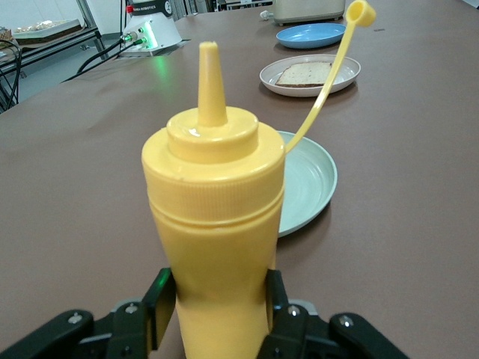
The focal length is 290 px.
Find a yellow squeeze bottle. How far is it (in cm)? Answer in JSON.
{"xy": [213, 225], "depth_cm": 10.1}
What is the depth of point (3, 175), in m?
0.47
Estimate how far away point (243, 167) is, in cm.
9.8
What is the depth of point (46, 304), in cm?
26.4
